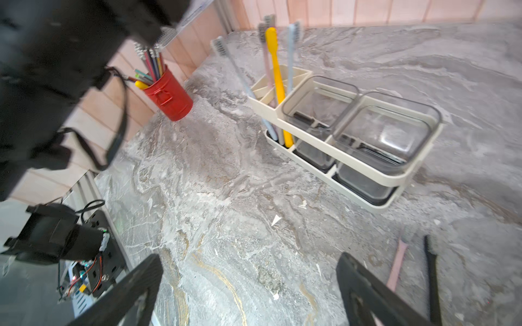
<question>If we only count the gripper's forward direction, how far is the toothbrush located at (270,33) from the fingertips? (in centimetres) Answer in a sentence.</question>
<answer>Projected onto the approach axis, the distance from the fingertips to the toothbrush located at (270,33) comes to 19 cm.</answer>
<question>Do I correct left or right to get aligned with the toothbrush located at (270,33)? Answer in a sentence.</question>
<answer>Aligning the TCP with the toothbrush located at (270,33) requires a shift to the right.</answer>
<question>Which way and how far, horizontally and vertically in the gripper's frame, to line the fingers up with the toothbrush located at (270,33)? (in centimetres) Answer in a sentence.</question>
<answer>The gripper should go 2 cm to the right and 12 cm up.</answer>
